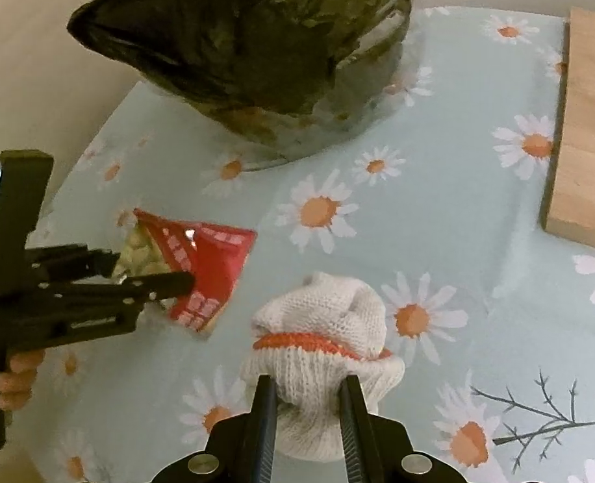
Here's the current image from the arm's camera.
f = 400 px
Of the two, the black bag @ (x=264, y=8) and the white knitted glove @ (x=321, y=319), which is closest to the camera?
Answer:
The white knitted glove.
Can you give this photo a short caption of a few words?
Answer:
Two grippers over a daisy-patterned tablecloth
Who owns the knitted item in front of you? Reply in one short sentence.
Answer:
I can't tell from the photo who owns it.
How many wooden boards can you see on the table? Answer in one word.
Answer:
One
